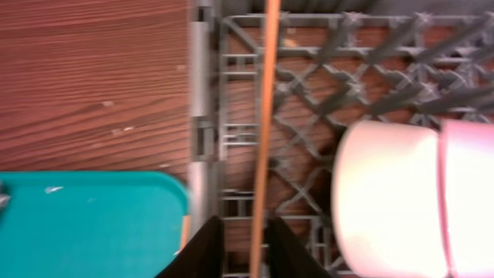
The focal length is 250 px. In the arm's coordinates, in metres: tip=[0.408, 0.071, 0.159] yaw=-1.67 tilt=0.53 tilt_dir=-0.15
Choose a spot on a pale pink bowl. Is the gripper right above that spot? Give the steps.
Pale pink bowl: pixel (387, 217)
Where the gripper would land: (240, 187)
Error right in the image ≈ 0.087 m
Error up in the image ≈ -0.007 m
Image right, in the arm's axes = (cos(yaw), sin(yaw)) = (cos(-1.67), sin(-1.67)) = (-0.099, -0.995)
Image up, in the arm's axes = (-sin(yaw), cos(yaw)) = (0.995, -0.099)
Move = error right * image right + error up * image up = 0.087 * (-0.099, -0.995) + (-0.007) * (0.995, -0.099) = (-0.016, -0.086) m
Target = tip + move = (0.408, 0.071) + (-0.016, -0.086) = (0.392, -0.015) m
Length of the move = sqrt((-0.016)^2 + (-0.086)^2) = 0.087 m
Lined up (within 0.02 m)? 0.087 >= 0.02, so no
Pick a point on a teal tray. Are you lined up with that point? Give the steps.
Teal tray: pixel (91, 222)
Where the gripper would land: (240, 187)
Error right in the image ≈ -0.152 m
Error up in the image ≈ -0.037 m
Image right, in the arm's axes = (cos(yaw), sin(yaw)) = (cos(-1.67), sin(-1.67)) = (-0.099, -0.995)
Image up, in the arm's axes = (-sin(yaw), cos(yaw)) = (0.995, -0.099)
Move = error right * image right + error up * image up = -0.152 * (-0.099, -0.995) + (-0.037) * (0.995, -0.099) = (-0.022, 0.155) m
Target = tip + move = (0.408, 0.071) + (-0.022, 0.155) = (0.386, 0.226) m
Length of the move = sqrt((-0.022)^2 + 0.155^2) = 0.157 m
Lined up (within 0.02 m)? 0.157 >= 0.02, so no
